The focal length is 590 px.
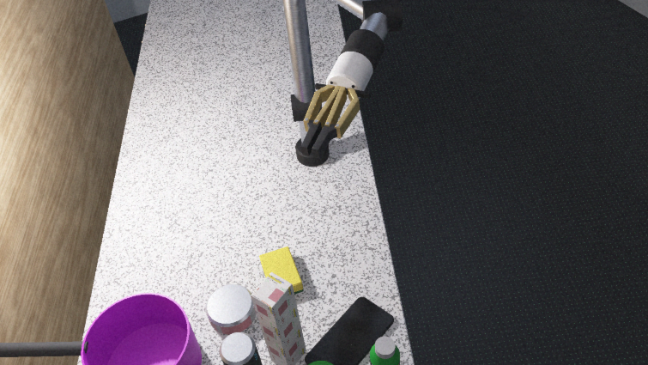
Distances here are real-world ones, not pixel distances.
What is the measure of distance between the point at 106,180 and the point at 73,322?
505 millimetres

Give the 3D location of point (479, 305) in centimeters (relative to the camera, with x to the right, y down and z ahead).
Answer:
(49.6, 39.2, 188.7)

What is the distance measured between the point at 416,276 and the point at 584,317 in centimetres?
52.5

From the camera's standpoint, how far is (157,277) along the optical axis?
1.098m

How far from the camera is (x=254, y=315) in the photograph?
101.4 cm

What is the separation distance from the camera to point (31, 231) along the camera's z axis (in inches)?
50.80

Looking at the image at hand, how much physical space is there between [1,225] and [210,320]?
0.517 m

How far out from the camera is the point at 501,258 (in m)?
2.001

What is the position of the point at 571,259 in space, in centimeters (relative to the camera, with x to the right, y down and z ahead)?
(82.3, 25.8, 197.9)

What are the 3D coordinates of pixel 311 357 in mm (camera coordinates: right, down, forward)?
(-20, 286, 956)

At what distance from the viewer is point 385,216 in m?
2.164

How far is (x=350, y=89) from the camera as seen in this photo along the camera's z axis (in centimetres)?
85.3

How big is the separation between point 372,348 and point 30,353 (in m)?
0.528

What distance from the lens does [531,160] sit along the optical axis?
7.549ft

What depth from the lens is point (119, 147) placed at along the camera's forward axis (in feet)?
6.427

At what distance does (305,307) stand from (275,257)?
109 millimetres

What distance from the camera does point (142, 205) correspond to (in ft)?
4.025

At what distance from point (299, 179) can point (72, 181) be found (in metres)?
0.687
